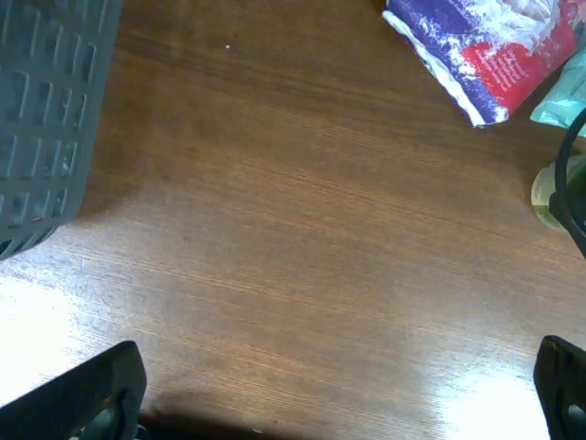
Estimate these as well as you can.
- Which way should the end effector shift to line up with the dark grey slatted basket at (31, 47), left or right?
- left
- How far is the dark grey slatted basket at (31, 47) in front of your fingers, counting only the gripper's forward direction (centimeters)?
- roughly 18.0 cm
